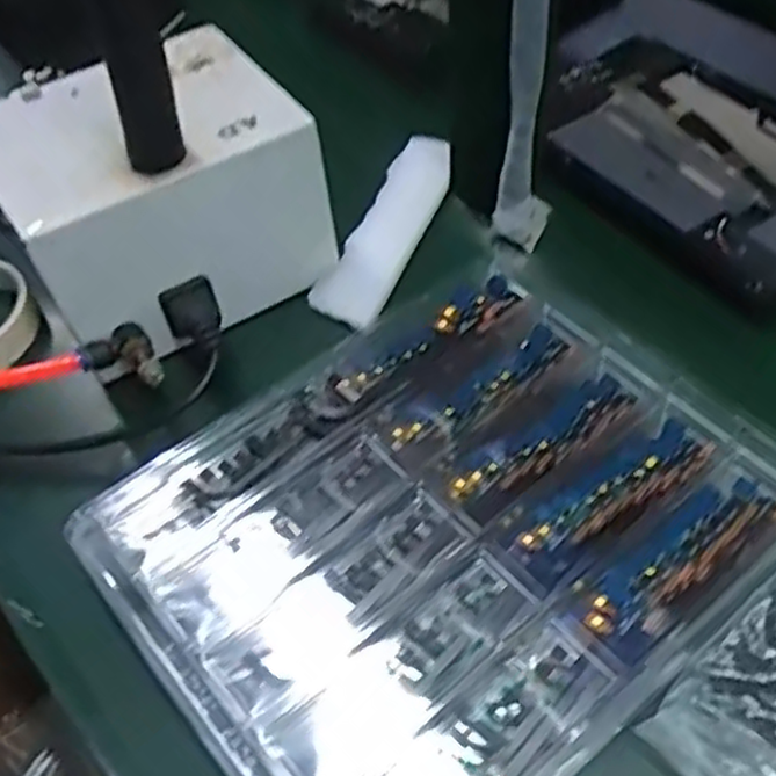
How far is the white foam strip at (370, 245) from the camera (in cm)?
50.4
